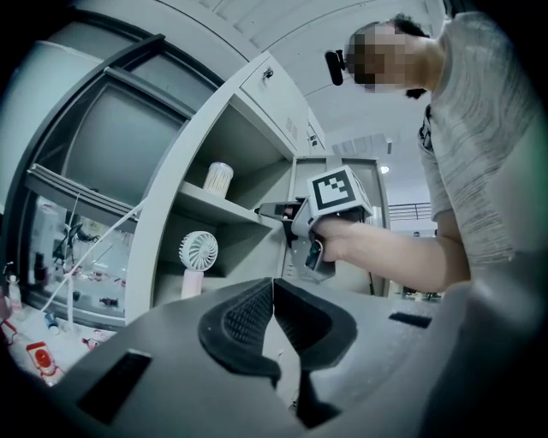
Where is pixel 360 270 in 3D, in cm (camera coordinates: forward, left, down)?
(24.6, -19.7, 12.1)

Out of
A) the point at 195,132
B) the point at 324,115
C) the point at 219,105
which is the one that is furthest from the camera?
the point at 324,115

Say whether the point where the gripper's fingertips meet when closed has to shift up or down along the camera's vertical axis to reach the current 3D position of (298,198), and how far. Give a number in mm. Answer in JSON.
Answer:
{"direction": "up", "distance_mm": 84}

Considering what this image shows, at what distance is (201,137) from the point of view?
164mm

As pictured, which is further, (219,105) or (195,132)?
(219,105)

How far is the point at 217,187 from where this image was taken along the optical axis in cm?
25.5

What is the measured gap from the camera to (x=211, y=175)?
253 mm

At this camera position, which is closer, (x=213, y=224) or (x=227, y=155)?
(x=227, y=155)

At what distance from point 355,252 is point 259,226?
0.30 m

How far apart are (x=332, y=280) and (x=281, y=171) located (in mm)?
363

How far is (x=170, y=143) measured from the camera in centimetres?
65.1

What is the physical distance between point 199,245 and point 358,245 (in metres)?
0.22

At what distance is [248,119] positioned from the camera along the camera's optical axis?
0.888 ft

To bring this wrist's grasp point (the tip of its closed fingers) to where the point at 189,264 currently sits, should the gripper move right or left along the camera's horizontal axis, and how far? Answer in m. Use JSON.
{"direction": "left", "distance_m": 0.128}

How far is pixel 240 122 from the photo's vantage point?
0.30 meters

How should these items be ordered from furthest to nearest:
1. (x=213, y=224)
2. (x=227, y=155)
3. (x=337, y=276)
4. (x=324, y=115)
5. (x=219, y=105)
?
1. (x=324, y=115)
2. (x=213, y=224)
3. (x=227, y=155)
4. (x=337, y=276)
5. (x=219, y=105)

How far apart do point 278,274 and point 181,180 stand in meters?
0.27

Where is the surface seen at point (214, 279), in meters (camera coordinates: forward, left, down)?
(0.385, 0.196, 0.208)

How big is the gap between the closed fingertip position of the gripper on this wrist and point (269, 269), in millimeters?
246

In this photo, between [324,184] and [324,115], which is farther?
[324,115]

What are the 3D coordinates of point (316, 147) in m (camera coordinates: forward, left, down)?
(0.554, -0.205, -0.333)

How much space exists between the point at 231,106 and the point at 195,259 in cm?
34.0

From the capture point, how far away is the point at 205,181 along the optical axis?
9.94 inches

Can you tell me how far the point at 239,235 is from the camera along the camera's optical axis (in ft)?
1.52

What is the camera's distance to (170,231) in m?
0.44

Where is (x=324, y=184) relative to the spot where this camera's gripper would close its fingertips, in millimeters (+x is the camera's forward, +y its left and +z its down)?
(65, -65, -101)

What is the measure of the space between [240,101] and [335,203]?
11.70 inches
